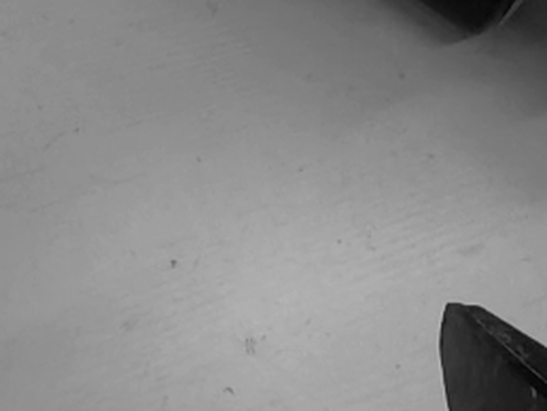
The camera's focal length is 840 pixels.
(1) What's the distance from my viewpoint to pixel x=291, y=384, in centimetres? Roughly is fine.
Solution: 33 cm
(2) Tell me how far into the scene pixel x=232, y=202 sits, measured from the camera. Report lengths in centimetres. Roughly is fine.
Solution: 35 cm
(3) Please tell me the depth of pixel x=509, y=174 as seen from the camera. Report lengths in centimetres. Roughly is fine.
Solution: 37 cm
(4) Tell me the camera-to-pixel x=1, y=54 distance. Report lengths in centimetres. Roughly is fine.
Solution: 35 cm
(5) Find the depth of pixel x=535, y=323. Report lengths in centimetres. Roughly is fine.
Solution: 35 cm
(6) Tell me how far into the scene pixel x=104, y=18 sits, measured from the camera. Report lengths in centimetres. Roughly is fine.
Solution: 36 cm
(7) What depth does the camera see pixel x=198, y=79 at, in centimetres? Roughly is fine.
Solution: 36 cm
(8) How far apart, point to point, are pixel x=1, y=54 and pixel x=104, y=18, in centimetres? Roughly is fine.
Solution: 5 cm
